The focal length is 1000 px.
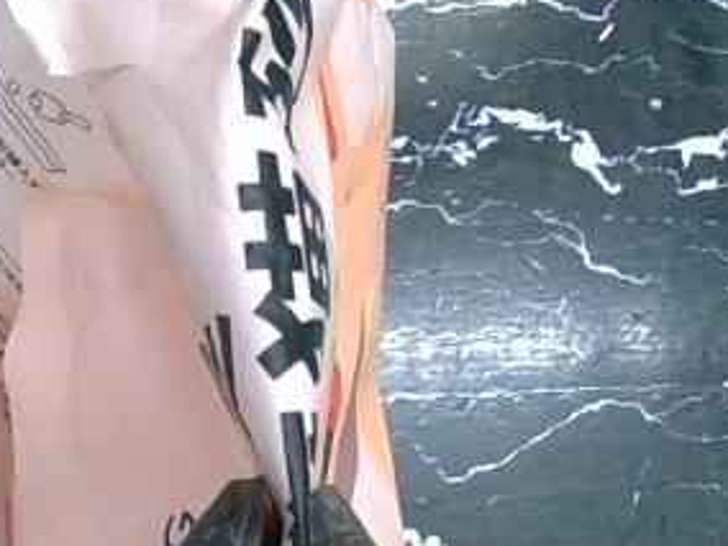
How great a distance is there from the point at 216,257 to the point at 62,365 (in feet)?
0.215

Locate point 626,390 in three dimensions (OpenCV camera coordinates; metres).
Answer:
(0.082, 0.038, 0.318)

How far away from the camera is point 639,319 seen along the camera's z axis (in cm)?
32.3

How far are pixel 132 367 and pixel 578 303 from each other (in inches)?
7.44

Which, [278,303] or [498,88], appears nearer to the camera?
[278,303]

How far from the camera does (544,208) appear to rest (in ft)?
1.061

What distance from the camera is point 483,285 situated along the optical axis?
31.5 cm

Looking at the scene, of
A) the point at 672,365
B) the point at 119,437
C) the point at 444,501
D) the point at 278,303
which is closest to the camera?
the point at 278,303

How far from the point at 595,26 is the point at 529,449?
13.9 centimetres

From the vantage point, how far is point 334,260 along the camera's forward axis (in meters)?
0.129

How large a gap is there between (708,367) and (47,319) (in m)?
0.226

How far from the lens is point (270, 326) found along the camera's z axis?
11.5 centimetres

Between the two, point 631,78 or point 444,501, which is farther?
point 631,78

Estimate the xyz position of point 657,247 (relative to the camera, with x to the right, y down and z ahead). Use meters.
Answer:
(0.093, -0.007, 0.329)

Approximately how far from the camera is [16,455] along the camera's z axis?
0.170 m

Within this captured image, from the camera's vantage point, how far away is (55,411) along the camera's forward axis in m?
0.169

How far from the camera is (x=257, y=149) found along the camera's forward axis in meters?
0.120

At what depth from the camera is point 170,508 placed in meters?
0.150

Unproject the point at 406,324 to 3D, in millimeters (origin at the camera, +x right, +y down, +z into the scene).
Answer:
(13, 16, 308)

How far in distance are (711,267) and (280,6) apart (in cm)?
24.0

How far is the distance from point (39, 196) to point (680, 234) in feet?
0.721

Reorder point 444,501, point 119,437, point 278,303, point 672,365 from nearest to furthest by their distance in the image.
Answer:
point 278,303
point 119,437
point 444,501
point 672,365

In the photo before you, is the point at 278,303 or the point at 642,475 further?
the point at 642,475
